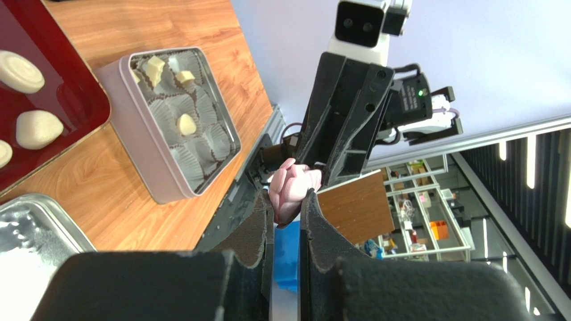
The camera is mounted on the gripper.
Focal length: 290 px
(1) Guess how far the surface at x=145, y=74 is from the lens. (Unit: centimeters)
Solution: ~36.3 cm.
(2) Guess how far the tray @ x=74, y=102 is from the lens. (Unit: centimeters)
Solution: ~29.3 cm.
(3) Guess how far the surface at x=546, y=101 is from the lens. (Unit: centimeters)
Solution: ~81.6 cm.
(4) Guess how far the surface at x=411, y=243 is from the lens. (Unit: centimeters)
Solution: ~439.8 cm.
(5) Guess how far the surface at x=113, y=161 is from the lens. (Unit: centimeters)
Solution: ~32.4 cm.
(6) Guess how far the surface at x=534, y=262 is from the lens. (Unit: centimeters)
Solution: ~352.5 cm.
